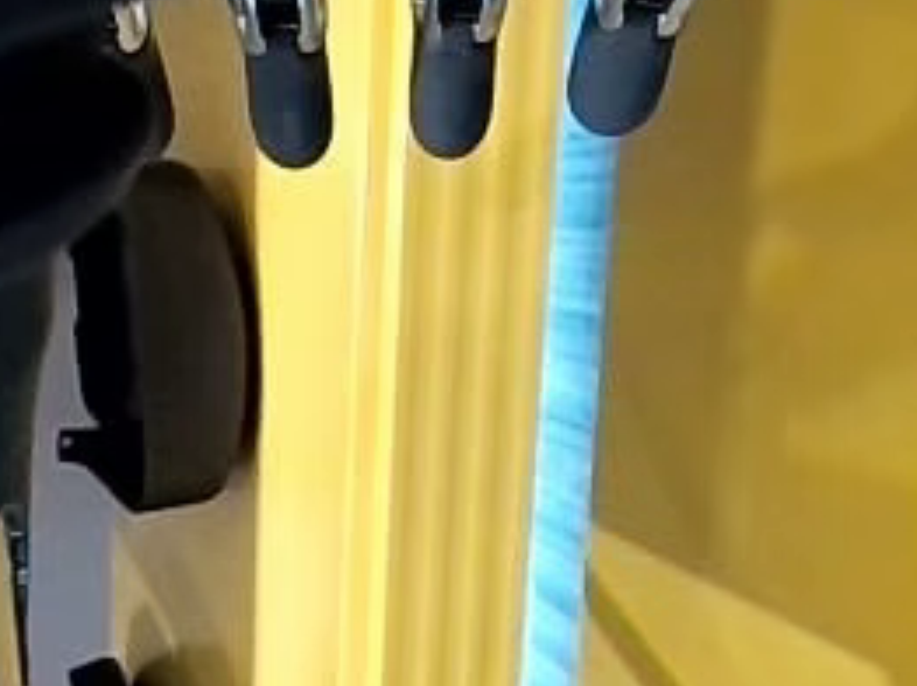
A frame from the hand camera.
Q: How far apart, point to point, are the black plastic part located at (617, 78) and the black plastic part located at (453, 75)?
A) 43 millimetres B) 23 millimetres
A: B
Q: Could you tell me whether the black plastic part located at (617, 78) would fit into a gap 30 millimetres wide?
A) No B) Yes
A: B
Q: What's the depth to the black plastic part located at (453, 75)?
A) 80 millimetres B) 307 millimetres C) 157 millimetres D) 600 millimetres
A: C
